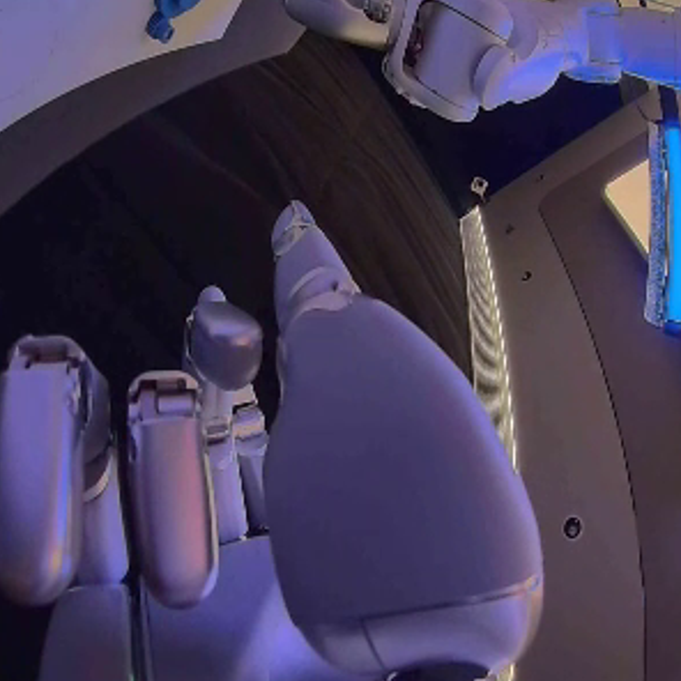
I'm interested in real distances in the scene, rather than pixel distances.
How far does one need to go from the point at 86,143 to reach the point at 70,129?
4.0 centimetres

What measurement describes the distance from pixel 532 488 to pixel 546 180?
239.0cm

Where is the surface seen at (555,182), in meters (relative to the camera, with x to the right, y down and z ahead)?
(2.001, -1.147, 2.384)

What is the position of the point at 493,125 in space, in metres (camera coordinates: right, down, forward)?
(1.586, -1.721, 2.697)

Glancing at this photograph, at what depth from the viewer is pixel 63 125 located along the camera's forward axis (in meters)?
0.181

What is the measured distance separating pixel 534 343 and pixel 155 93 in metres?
2.063

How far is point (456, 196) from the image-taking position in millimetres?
3098

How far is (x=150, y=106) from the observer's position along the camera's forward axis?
31.0cm

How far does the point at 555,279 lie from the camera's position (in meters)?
1.882

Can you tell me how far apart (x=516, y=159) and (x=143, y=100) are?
3.524 m

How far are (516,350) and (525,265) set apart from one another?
692 millimetres

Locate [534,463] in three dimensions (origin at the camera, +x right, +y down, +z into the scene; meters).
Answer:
(0.983, 0.476, 1.357)

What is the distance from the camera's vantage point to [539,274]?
2.022 m

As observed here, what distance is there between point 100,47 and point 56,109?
0.057m

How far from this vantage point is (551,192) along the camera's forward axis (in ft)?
7.801

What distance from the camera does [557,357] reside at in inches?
62.31

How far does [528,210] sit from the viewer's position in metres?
2.495

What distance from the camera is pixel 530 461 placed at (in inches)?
54.49
